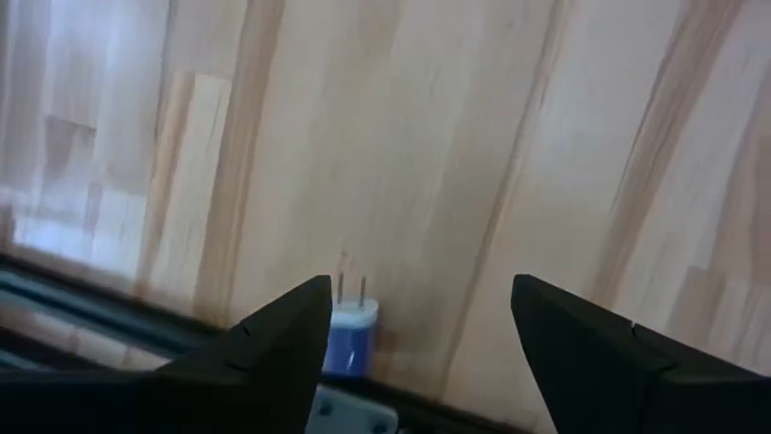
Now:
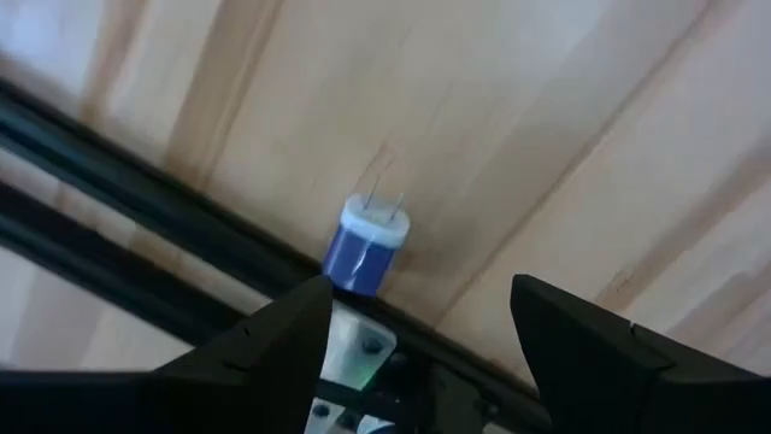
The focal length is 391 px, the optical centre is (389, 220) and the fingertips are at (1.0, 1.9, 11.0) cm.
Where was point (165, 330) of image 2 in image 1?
out of view
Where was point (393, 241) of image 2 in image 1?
[365, 322]
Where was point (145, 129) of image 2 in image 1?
[178, 289]
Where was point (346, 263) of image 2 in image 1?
[334, 352]
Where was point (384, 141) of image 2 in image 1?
[343, 249]
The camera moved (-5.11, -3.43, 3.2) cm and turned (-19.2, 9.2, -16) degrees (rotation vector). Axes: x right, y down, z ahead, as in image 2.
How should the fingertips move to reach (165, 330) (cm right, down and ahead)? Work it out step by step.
Match in image 1: out of view, so can't triangulate
Depth by eye ~ 20.1 cm
Right of the camera = (x - centre x) * depth / focal length = (165 - 389) * 20.1 / 391 = -11.5 cm
Down from the camera = (y - centre y) * depth / focal length = (330 - 220) * 20.1 / 391 = 5.7 cm
Offset = (right, down, depth) - fingertips = (-11.5, 5.7, 20.1) - (1.0, 1.9, 11.0) = (-12.5, 3.8, 9.1) cm
Is that point where the fingertips would close? no
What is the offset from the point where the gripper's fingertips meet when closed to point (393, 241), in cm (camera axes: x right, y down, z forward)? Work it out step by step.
Match in image 1: (365, 322)
Lens distortion: small
With the camera's turn undone = (365, 322) rotated by (19.2, -9.2, 16) degrees = (293, 172)
Disparity in x = 293 - 393 = -100 px
Pixels from centre = 293 - 389 = -96 px
Depth = (focal length * move right - pixels from centre * move ahead) / disparity = (391 * (-5.11) - (-96) * 3.2) / (-100) = (-1998.01 - (-307.2)) / (-100) = -1690.81 / (-100) = 16.9 cm
Right of the camera = (x - centre x) * depth / focal length = (393 - 389) * 16.9 / 391 = 0.2 cm
Down from the camera = (y - centre y) * depth / focal length = (241 - 220) * 16.9 / 391 = 0.9 cm
Offset = (right, down, depth) - fingertips = (0.2, 0.9, 16.9) - (1.0, 1.9, 11.0) = (-0.8, -1.0, 5.9) cm
Is that point where the fingertips would close? no
